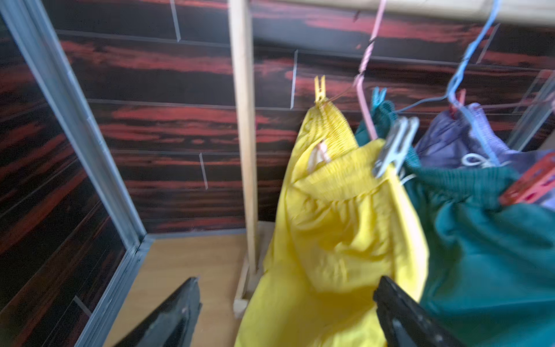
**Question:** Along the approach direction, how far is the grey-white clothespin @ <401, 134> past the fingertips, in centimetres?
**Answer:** Approx. 10.1 centimetres

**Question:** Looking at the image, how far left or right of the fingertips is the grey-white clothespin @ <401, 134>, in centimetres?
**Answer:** Right: 10.0 centimetres

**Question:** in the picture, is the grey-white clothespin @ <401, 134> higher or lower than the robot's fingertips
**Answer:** Higher

